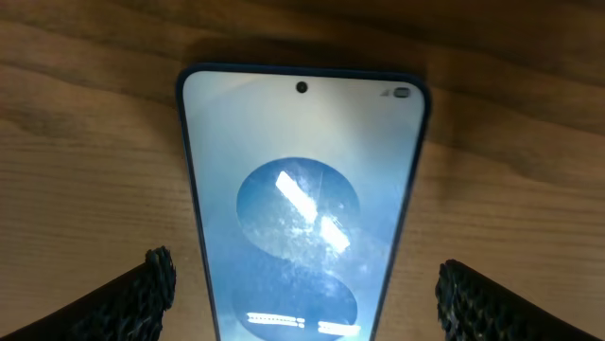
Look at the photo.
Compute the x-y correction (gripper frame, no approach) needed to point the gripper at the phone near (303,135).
It's 0.1cm to the right and 4.0cm up.
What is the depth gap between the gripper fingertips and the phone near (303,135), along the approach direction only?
Looks like 2.1cm.
